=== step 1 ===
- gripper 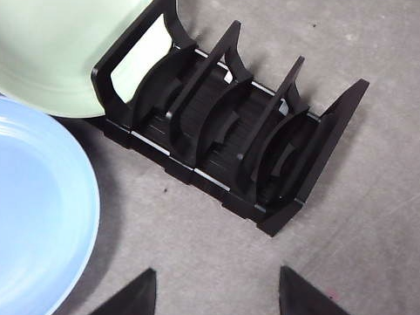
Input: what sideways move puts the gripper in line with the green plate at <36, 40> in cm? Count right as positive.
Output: -13.3
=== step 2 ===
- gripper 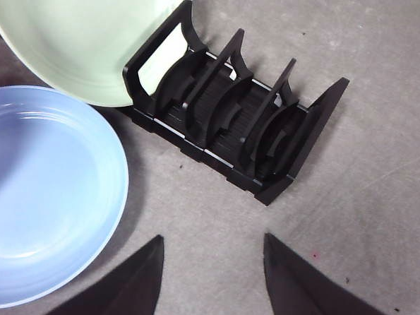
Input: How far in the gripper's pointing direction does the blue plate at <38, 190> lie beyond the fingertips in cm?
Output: 16.6
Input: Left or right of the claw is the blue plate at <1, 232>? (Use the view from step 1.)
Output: left
